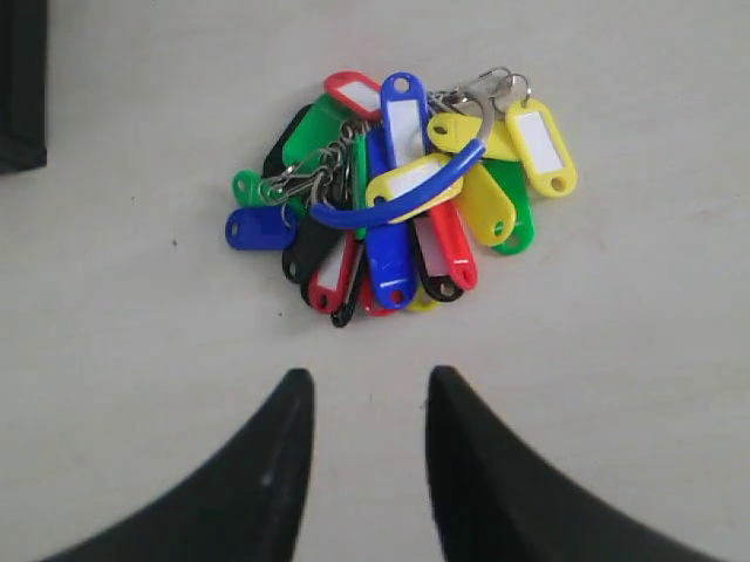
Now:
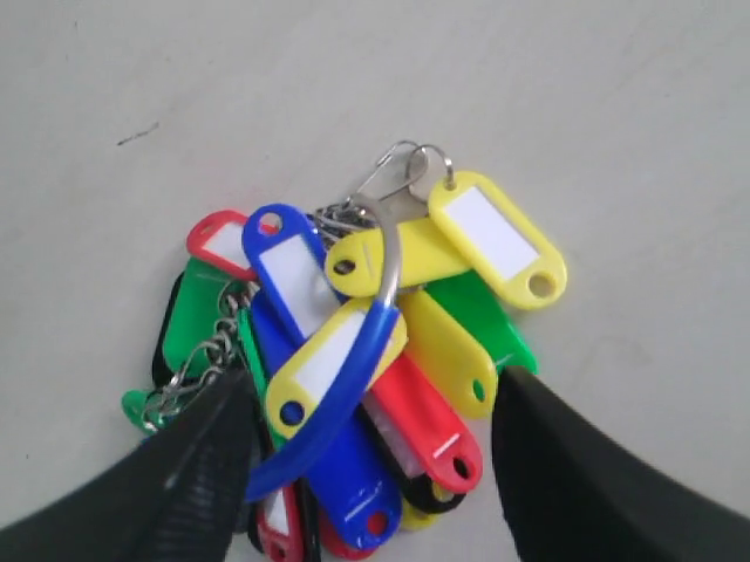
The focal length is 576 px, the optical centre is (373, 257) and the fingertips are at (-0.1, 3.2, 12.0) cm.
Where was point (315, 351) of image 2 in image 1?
[403, 173]
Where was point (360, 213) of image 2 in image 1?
[461, 100]
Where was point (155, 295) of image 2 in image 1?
[278, 116]
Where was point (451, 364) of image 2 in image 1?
[486, 210]
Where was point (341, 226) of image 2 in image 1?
[442, 106]
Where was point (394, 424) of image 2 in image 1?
[434, 237]
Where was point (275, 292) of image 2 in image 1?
[389, 130]
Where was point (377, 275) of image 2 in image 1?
[461, 141]
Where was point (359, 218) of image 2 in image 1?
[455, 106]
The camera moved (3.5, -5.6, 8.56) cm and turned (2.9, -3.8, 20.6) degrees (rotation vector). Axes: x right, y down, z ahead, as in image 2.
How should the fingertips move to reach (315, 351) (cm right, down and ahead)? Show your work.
Match in image 1: (403, 173)
Lens distortion: small
Without the rotation = (403, 173) rotated by (-2.9, 3.8, -20.6) degrees = (414, 190)
Shift in y = 190 - 351 = -161 px
Pixels from centre = 190 - 257 = -67 px
Depth = (focal length * move down - pixels from centre * move ahead) / shift = (576 * (-5.6) - (-67) * 8.56) / (-161) = (-3225.6 - (-573.52)) / (-161) = -2652.08 / (-161) = 16.5 cm
Right of the camera = (x - centre x) * depth / focal length = (315 - 373) * 16.5 / 576 = -1.7 cm
Down from the camera = (y - centre y) * depth / focal length = (351 - 257) * 16.5 / 576 = 2.7 cm
Offset = (right, down, depth) - fingertips = (-1.7, 2.7, 16.5) - (-0.1, 3.2, 12.0) = (-1.6, -0.5, 4.5) cm
Between the fingers? no
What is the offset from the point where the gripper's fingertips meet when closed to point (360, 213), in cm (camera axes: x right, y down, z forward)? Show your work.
Match in image 1: (461, 100)
Lens distortion: small
Without the rotation = (461, 100) rotated by (-2.9, 3.8, -20.6) degrees = (442, 102)
Shift in y = 102 - 213 = -111 px
Pixels from centre = 102 - 257 = -155 px
Depth = (focal length * move down - pixels from centre * move ahead) / shift = (576 * (-5.6) - (-155) * 8.56) / (-111) = (-3225.6 - (-1326.8)) / (-111) = -1898.8 / (-111) = 17.1 cm
Right of the camera = (x - centre x) * depth / focal length = (360 - 373) * 17.1 / 576 = -0.4 cm
Down from the camera = (y - centre y) * depth / focal length = (213 - 257) * 17.1 / 576 = -1.3 cm
Offset = (right, down, depth) - fingertips = (-0.4, -1.3, 17.1) - (-0.1, 3.2, 12.0) = (-0.3, -4.5, 5.1) cm
Between the fingers? no
